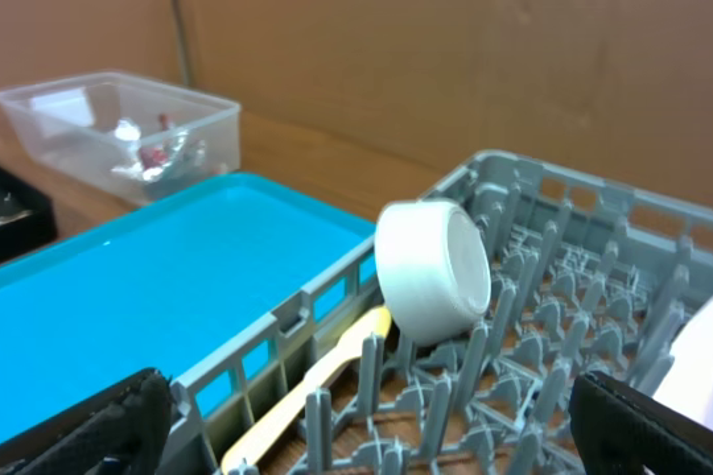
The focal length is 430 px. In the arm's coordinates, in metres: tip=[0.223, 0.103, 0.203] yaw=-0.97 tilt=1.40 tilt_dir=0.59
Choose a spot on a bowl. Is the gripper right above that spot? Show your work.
Bowl: at (433, 269)
Where the gripper would land: below the picture
Gap right in the picture ≈ 0.047 m
Gap up in the picture ≈ 0.166 m
Picture right, in the arm's axes = (cos(yaw), sin(yaw)) = (cos(-0.97), sin(-0.97)) = (0.565, -0.825)
Picture up, in the arm's axes = (-sin(yaw), cos(yaw)) = (0.825, 0.565)
Move = gap right × picture right + gap up × picture up = 0.047 × (0.565, -0.825) + 0.166 × (0.825, 0.565) = (0.164, 0.055) m
Goal = tip + move = (0.223, 0.103) + (0.164, 0.055) = (0.387, 0.158) m
Length of the move = √(0.164² + 0.055²) = 0.173 m
Lined up (within 0.02 m)? 0.173 ≥ 0.02, so no
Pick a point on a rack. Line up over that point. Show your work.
Rack: at (519, 178)
Where the gripper would land: below the picture
Gap right in the picture ≈ 0.177 m
Gap up in the picture ≈ 0.386 m
Picture right, in the arm's axes = (cos(yaw), sin(yaw)) = (cos(-0.97), sin(-0.97)) = (0.565, -0.825)
Picture up, in the arm's axes = (-sin(yaw), cos(yaw)) = (0.825, 0.565)
Move = gap right × picture right + gap up × picture up = 0.177 × (0.565, -0.825) + 0.386 × (0.825, 0.565) = (0.418, 0.072) m
Goal = tip + move = (0.223, 0.103) + (0.418, 0.072) = (0.641, 0.175) m
Length of the move = √(0.418² + 0.072²) = 0.424 m
Already lined up (within 0.02 m)? 0.424 ≥ 0.02, so no
